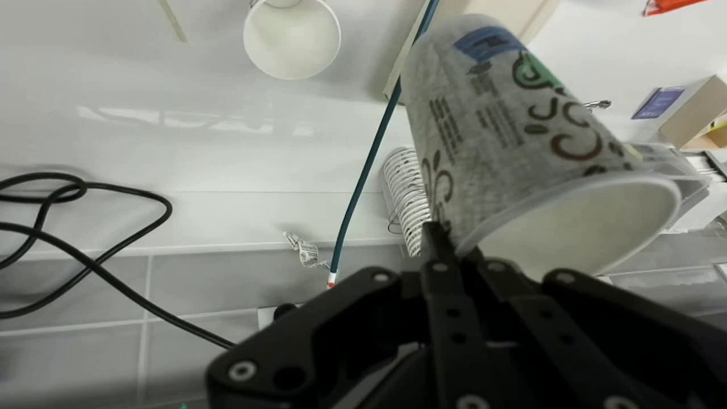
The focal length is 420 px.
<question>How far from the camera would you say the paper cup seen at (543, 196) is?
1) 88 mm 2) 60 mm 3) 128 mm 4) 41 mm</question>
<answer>3</answer>
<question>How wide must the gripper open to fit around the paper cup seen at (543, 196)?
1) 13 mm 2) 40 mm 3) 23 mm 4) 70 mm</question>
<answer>4</answer>
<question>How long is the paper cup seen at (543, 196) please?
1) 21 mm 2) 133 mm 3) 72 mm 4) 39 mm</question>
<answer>2</answer>
